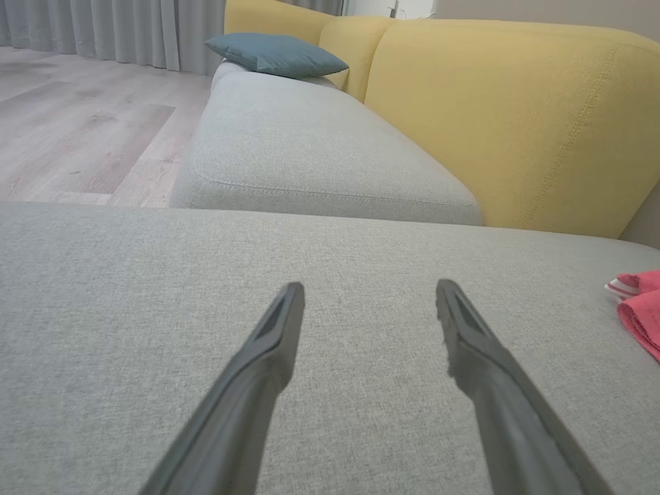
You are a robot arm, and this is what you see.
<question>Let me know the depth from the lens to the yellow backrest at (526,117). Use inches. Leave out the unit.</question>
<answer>23.7</answer>
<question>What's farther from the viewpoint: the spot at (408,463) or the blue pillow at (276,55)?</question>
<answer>blue pillow at (276,55)</answer>
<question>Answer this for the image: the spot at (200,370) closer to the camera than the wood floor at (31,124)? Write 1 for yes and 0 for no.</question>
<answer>1</answer>
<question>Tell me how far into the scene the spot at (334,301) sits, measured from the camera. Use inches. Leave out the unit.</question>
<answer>9.6</answer>
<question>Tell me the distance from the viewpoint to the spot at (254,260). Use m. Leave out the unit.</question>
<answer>0.281</answer>
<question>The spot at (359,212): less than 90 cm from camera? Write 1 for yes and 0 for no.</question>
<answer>1</answer>
